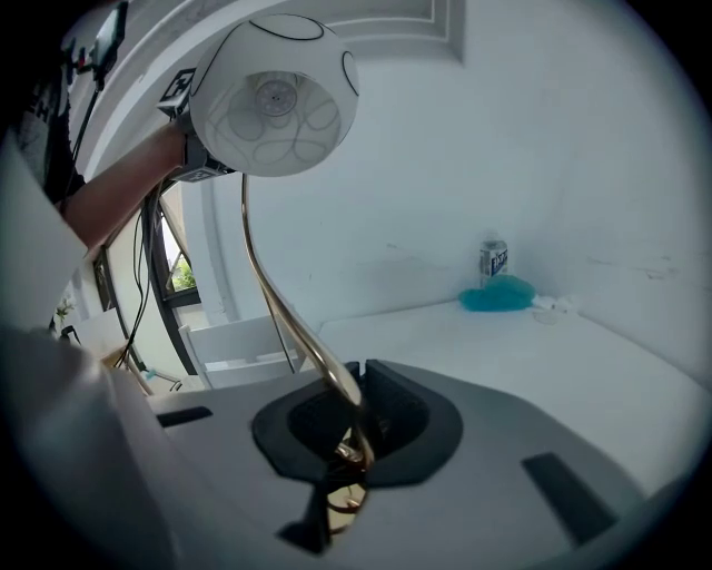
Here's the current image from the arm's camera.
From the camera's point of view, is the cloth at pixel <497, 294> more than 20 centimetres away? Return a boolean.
true

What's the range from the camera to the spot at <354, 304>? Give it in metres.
It's 0.466 metres away.

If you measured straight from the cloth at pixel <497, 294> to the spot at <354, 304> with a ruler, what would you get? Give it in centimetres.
It's about 37.8 centimetres.

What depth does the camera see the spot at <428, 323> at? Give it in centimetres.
Looks like 36.2 centimetres.

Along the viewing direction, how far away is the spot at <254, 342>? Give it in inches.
About 15.1 inches.

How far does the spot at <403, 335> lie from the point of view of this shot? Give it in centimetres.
It's about 33.8 centimetres away.

